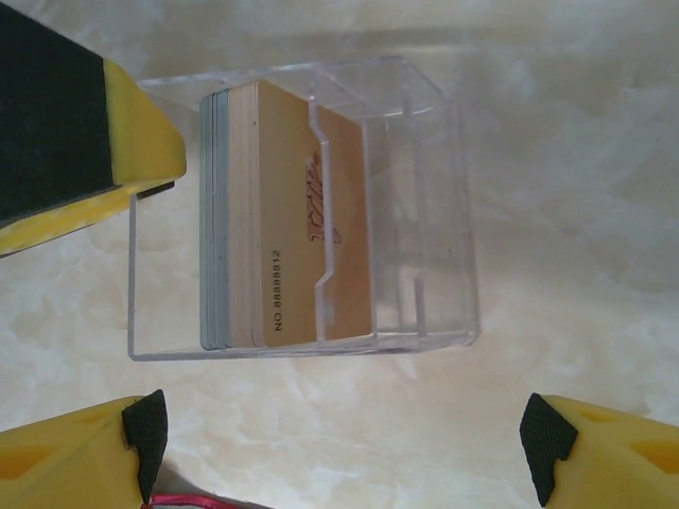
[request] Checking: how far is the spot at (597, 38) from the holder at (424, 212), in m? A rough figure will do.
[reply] 0.10 metres
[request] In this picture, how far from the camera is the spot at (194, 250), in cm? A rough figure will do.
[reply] 21 centimetres
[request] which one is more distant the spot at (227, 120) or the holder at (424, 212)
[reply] the holder at (424, 212)
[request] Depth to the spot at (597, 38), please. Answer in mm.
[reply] 170 millimetres
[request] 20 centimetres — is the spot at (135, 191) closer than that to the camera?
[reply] yes
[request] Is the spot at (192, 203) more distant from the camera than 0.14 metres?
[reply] yes
